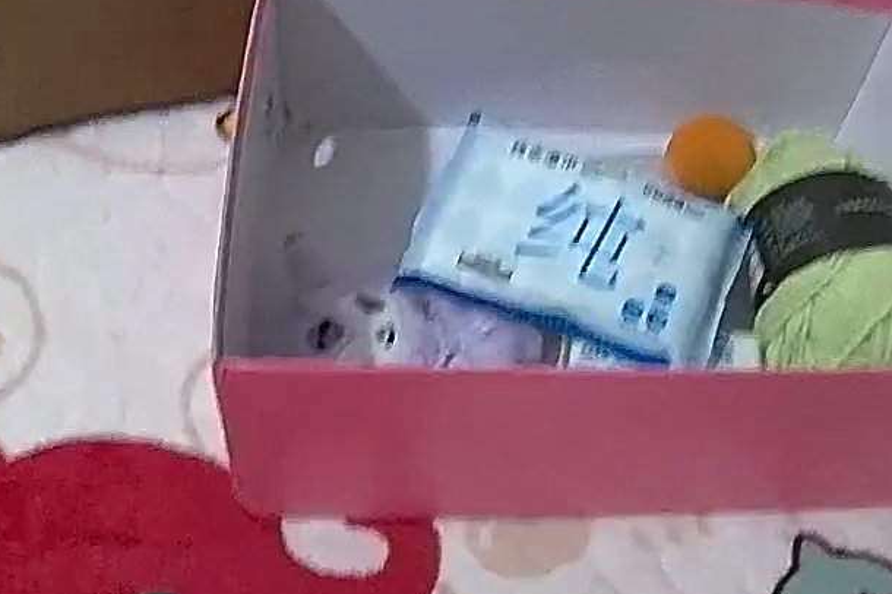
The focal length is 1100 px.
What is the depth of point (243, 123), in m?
0.360
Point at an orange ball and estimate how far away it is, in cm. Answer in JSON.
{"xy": [707, 148], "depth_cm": 46.5}
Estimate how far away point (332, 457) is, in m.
0.354
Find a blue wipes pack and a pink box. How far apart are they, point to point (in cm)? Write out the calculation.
Blue wipes pack: pixel (572, 252), depth ≈ 41.3 cm
Pink box: pixel (607, 454), depth ≈ 36.5 cm
Gap in the image plane ≈ 7.2 cm
Depth gap = 41.3 - 36.5 = 4.8 cm
Straight-line distance = √(gap in the image plane² + depth gap²) = √(7.2² + 4.8²) = 8.7 cm
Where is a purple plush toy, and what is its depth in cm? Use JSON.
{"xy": [373, 331], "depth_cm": 40.0}
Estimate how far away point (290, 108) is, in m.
0.486
